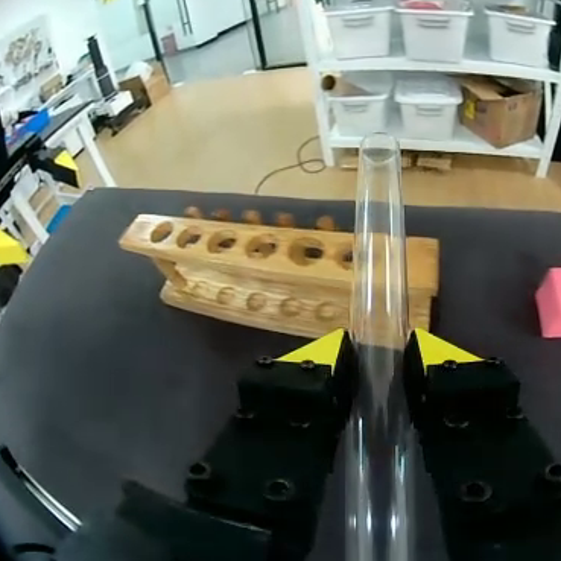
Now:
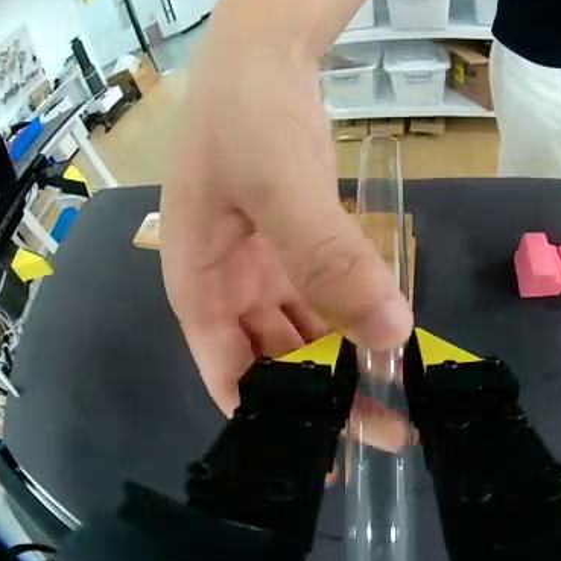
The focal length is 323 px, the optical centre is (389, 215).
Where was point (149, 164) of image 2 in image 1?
[151, 172]
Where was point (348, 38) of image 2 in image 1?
[362, 66]
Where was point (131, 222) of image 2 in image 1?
[121, 221]
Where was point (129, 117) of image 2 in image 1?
[137, 125]
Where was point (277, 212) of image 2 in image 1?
moved
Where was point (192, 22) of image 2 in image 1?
[208, 37]
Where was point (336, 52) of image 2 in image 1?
[349, 79]
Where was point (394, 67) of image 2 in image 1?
[405, 98]
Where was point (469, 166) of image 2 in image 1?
[474, 203]
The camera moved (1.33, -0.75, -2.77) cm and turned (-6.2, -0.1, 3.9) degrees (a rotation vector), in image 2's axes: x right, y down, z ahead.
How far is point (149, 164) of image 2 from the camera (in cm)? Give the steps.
In image 1: (151, 172)
Lens distortion: too large to triangulate
Estimated depth ≈ 181.6 cm
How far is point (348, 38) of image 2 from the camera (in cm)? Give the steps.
In image 1: (362, 66)
Lens distortion: too large to triangulate
Estimated depth ≈ 122.7 cm
